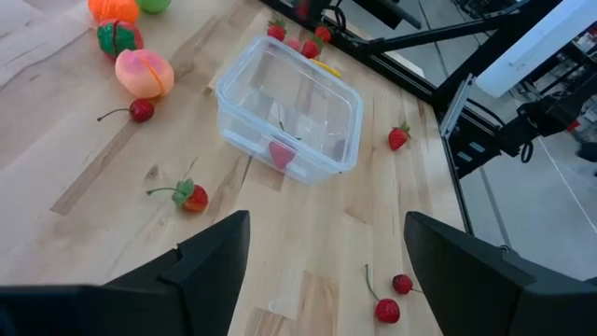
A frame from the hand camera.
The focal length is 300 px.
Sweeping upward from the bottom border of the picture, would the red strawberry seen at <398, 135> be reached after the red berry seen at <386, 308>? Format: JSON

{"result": "yes"}

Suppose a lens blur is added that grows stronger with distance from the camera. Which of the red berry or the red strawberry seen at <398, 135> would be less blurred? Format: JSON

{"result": "the red berry"}

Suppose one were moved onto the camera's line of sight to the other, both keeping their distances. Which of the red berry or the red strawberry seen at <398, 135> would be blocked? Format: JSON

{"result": "the red strawberry"}

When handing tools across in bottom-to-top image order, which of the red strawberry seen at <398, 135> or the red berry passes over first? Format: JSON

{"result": "the red berry"}

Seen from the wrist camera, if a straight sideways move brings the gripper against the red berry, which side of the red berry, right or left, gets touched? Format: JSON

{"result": "left"}

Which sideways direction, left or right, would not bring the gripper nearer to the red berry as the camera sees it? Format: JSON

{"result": "left"}

